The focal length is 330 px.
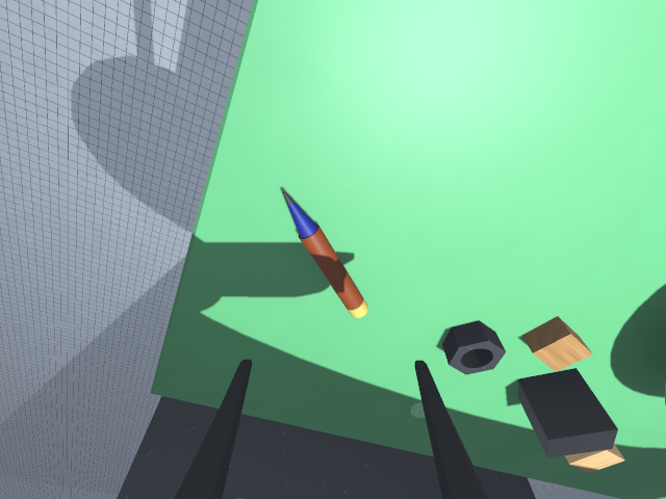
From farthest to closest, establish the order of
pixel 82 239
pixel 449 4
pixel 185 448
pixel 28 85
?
1. pixel 82 239
2. pixel 28 85
3. pixel 185 448
4. pixel 449 4

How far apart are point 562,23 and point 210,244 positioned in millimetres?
186

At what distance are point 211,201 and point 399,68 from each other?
107 millimetres

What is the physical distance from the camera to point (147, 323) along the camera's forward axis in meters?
1.561

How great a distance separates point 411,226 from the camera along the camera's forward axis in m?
0.179

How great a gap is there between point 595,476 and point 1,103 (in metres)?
1.588

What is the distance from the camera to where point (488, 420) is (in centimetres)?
29.9

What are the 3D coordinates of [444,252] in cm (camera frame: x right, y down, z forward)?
(6.4, 0.1, 18.9)

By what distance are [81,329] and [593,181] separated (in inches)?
78.08

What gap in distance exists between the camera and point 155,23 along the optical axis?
2.884ft

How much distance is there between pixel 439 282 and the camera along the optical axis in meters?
0.202

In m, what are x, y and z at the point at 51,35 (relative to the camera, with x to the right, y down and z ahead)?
(-0.759, -0.576, 0.894)

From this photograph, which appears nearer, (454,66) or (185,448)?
(454,66)

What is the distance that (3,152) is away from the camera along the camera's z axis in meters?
1.080

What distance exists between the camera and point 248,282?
0.661 ft

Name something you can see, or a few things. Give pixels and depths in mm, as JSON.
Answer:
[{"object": "marker", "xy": [327, 260], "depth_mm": 177}, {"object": "coin", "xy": [417, 410], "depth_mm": 284}, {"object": "block", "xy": [557, 344], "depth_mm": 214}, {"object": "nut", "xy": [470, 340], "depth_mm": 213}]

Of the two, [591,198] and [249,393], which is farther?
[249,393]

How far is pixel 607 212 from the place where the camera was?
174 mm
